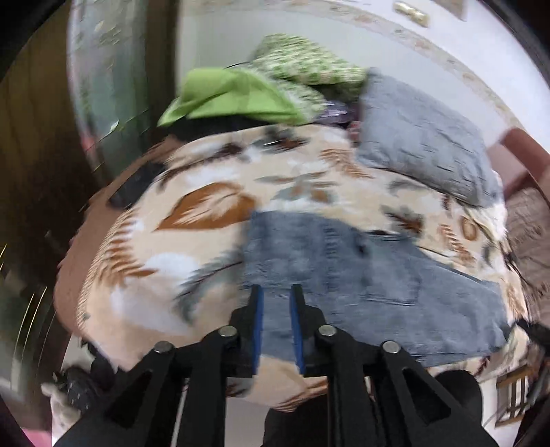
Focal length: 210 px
Relative to the camera, the surface at <443, 329> sits at a depth of 0.236 m.
Of the surface at <438, 309> and the surface at <336, 141>, the one nearer the lens is the surface at <438, 309>.
Looking through the camera, the surface at <304, 346> is about 0.071 m away.
Between the surface at <280, 294> and the surface at <313, 374>, the one lying at greater depth is the surface at <280, 294>.
Along the camera's viewing axis, the surface at <329, 237> is 0.271 m out.
In the real scene, the surface at <313, 374> and the surface at <329, 237> are separated by 0.219 m, point to point.
